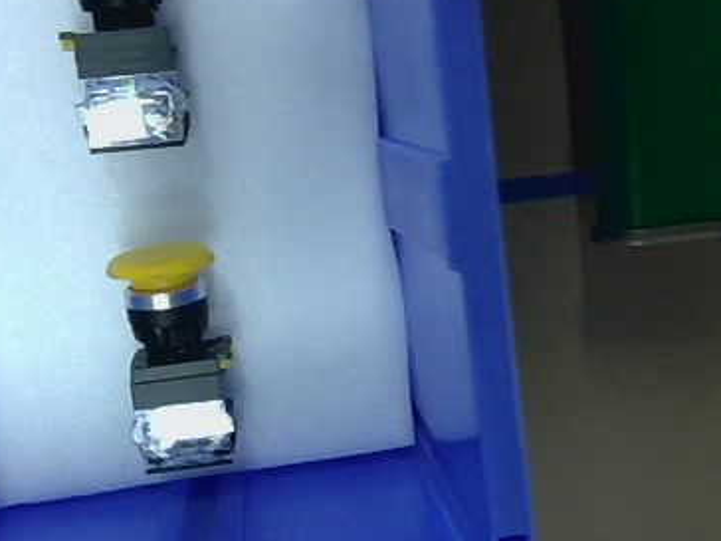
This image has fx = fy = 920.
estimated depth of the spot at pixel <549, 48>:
14.6 in.
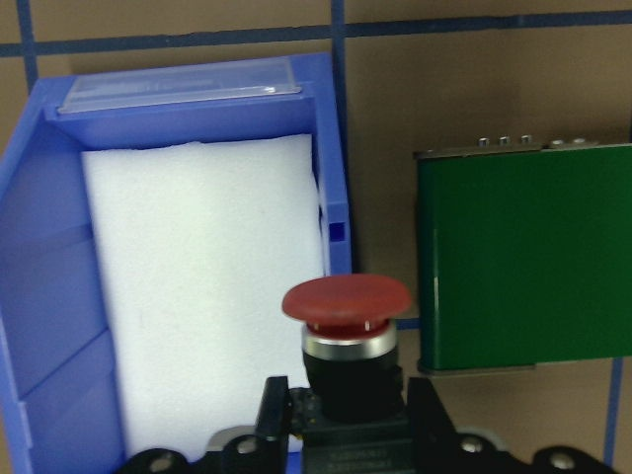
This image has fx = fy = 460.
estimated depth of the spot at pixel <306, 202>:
13.5 in.
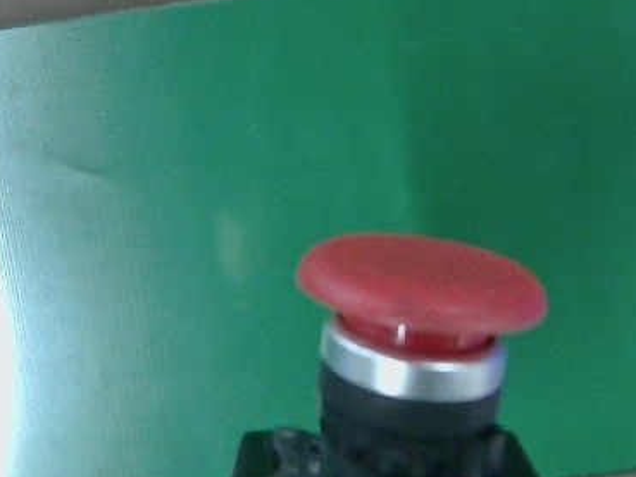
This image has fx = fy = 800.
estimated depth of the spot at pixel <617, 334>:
9.2 in.
